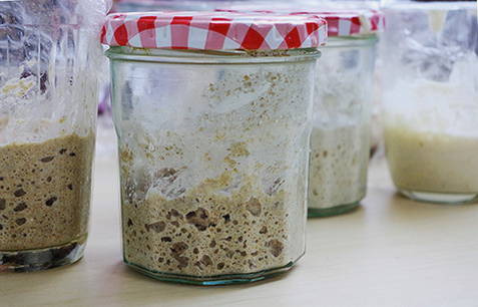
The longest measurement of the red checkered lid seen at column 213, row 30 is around 8.6 cm.
